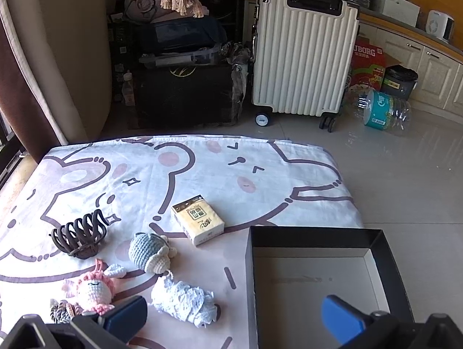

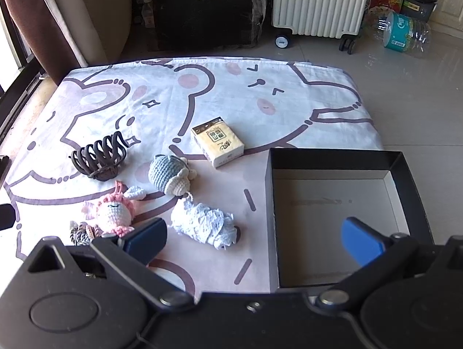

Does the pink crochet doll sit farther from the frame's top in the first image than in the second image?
yes
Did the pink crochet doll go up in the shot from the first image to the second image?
yes
